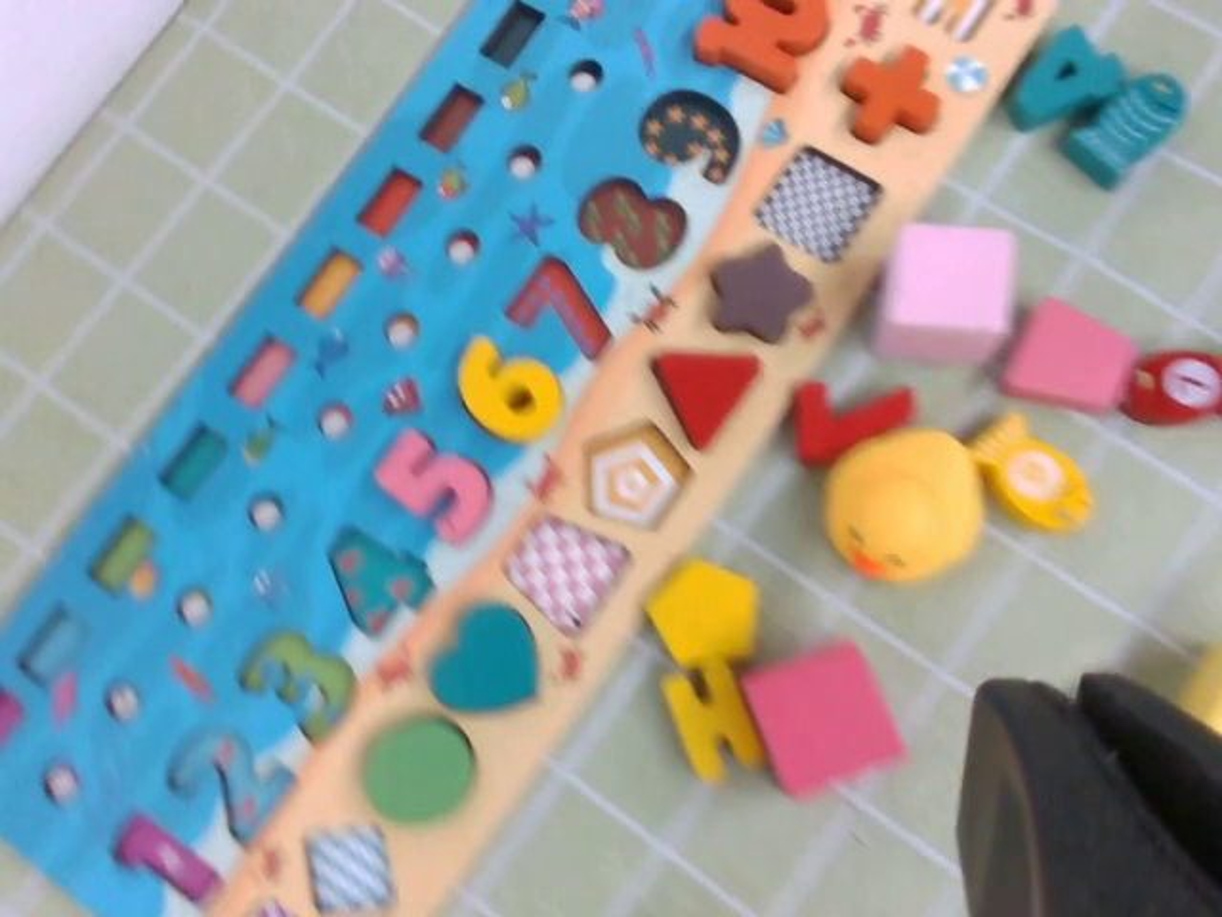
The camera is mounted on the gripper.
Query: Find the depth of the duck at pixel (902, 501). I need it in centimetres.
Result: around 35.2cm
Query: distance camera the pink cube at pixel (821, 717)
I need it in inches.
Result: around 13.3in
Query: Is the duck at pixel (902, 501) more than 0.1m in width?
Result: no
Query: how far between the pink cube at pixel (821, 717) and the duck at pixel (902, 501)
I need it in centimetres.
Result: around 6.9cm
